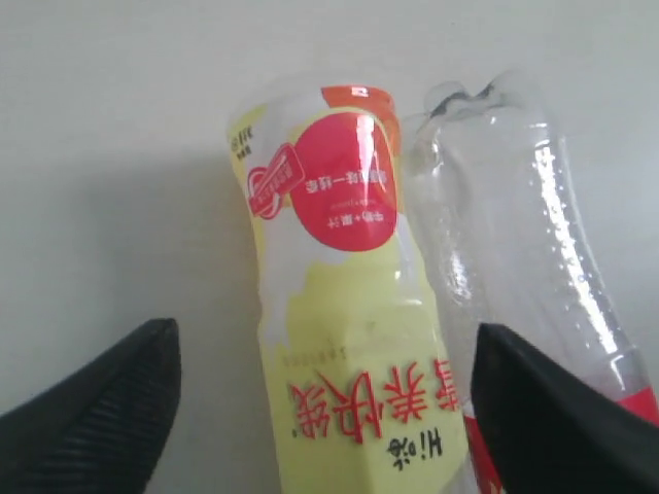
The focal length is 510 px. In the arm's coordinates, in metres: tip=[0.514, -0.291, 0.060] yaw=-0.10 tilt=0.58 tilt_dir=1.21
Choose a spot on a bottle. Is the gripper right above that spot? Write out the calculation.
Bottle: pixel (367, 416)
Spot straight below the gripper: (319, 354)
Offset right in the picture ≈ 0.013 m
Offset up in the picture ≈ -0.016 m
Picture right, in the arm's axes = (cos(yaw), sin(yaw)) = (cos(-0.10), sin(-0.10)) = (0.995, -0.100)
Picture up, in the arm's axes = (-sin(yaw), cos(yaw)) = (0.100, 0.995)
Move = offset right * picture right + offset up * picture up = 0.013 * (0.995, -0.100) + (-0.016) * (0.100, 0.995) = (0.011, -0.017) m
New position = tip + move = (0.514, -0.291) + (0.011, -0.017) = (0.525, -0.308) m
Length of the move = sqrt(0.011^2 + (-0.017)^2) = 0.02025 m
Lined up (within 0.02 m)? 0.02025 >= 0.02, so no
